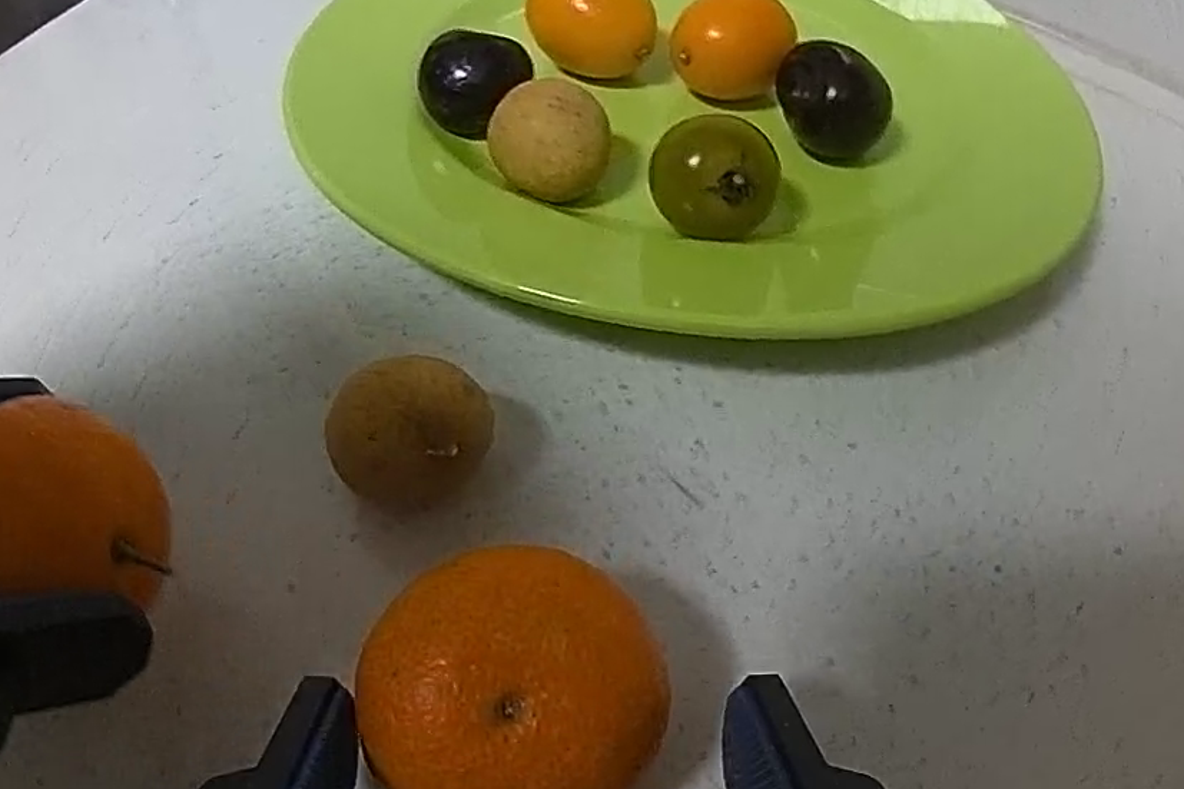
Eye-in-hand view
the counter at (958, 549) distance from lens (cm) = 14.6
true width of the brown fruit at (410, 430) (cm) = 2.7
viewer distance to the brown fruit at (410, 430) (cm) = 14.0
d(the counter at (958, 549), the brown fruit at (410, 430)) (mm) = 99
